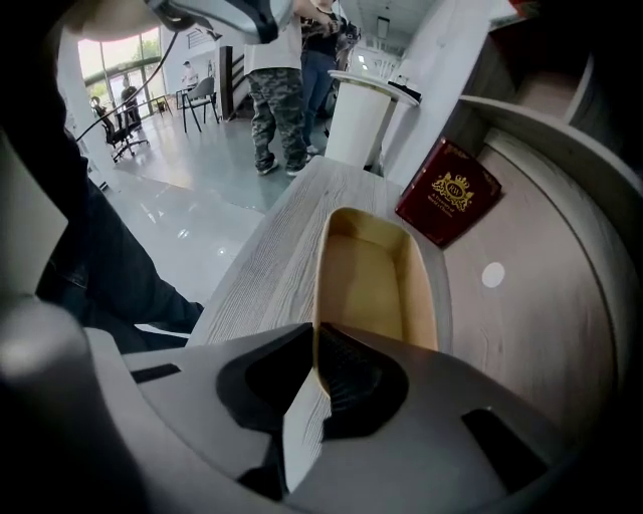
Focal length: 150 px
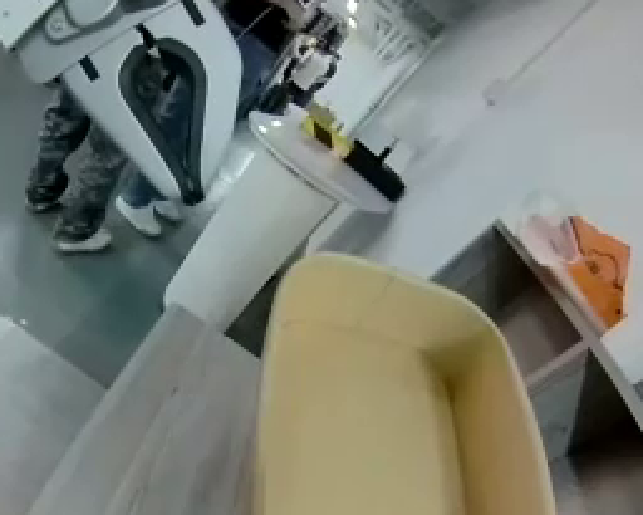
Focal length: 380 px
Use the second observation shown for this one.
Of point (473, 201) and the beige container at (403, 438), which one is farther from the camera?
Point (473, 201)
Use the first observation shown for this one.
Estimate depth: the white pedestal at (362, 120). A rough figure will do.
0.65 m
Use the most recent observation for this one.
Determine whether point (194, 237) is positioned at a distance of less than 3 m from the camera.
Yes
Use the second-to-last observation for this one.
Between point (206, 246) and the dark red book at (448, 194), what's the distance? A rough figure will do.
1.31 m
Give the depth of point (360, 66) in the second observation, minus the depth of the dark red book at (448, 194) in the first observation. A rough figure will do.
4.32 m
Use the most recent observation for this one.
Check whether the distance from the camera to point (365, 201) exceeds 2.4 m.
No
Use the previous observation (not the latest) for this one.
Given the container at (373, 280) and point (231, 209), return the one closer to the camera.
The container at (373, 280)
